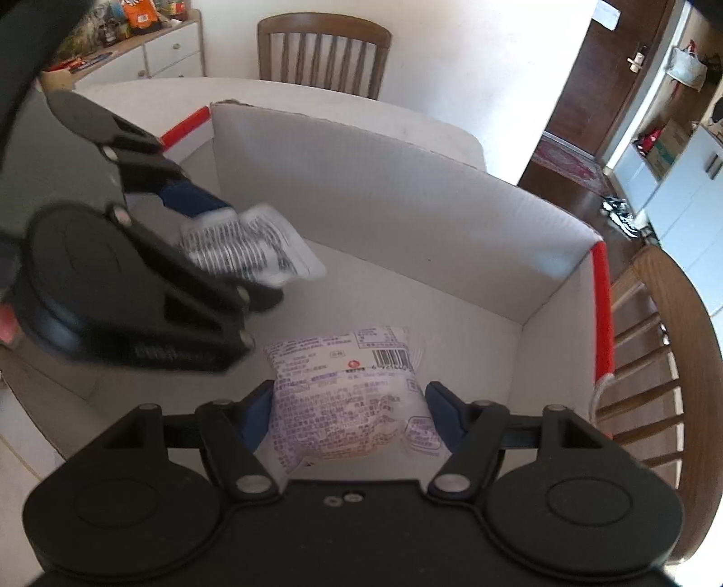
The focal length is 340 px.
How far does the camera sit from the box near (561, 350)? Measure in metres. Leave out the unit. 0.168
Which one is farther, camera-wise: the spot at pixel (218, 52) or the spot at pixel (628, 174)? spot at pixel (628, 174)
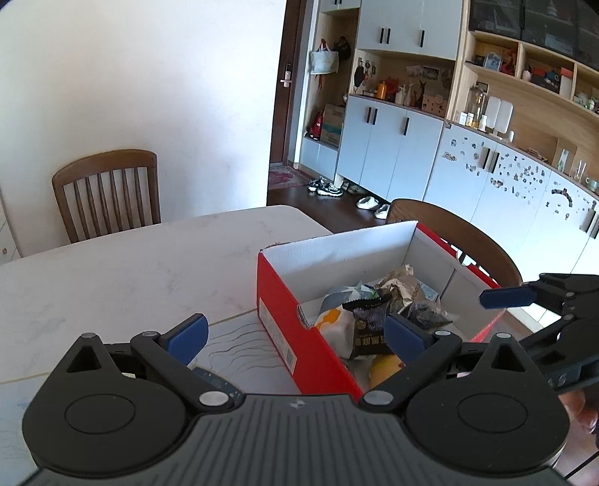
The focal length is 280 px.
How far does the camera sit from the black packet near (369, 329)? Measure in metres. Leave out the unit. 0.283
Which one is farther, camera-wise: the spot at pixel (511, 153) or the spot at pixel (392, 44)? spot at pixel (392, 44)
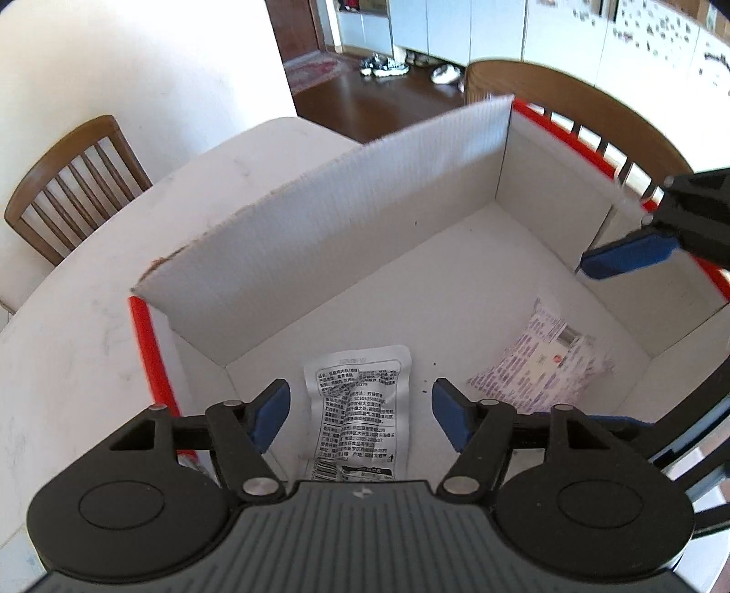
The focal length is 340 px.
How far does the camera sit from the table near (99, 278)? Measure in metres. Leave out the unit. 0.311
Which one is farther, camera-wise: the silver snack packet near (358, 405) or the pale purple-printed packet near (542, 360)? silver snack packet
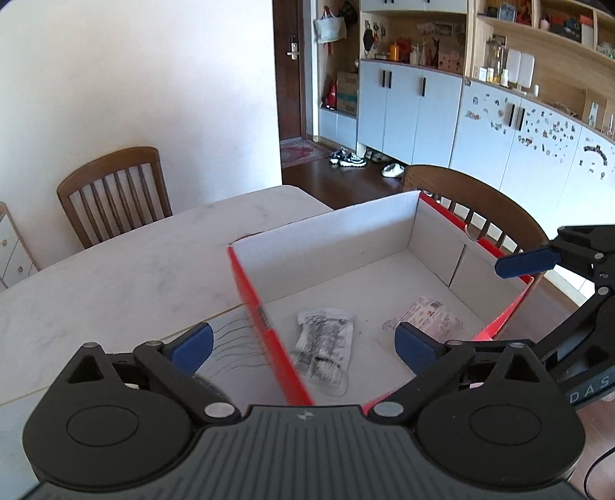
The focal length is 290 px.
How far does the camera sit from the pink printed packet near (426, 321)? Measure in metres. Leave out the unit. 0.295
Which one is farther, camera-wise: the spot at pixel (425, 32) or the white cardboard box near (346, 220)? spot at pixel (425, 32)
